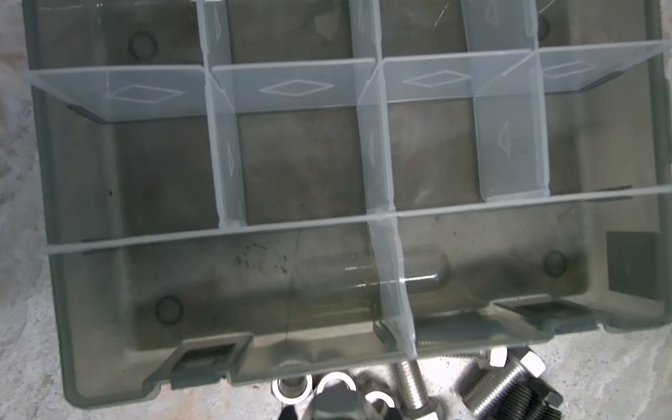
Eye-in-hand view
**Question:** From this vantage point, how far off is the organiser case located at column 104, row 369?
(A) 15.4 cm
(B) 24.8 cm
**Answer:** (A) 15.4 cm

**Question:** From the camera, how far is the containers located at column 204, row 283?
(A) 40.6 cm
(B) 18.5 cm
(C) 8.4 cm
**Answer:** (B) 18.5 cm

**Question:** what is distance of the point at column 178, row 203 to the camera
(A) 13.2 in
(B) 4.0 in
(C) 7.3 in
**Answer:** (C) 7.3 in

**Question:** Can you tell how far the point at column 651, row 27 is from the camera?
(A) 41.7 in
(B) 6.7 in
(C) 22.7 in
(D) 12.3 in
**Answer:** (B) 6.7 in

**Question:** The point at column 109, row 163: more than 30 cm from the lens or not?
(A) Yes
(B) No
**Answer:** (B) No

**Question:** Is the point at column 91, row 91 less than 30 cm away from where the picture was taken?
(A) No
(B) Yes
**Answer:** (B) Yes

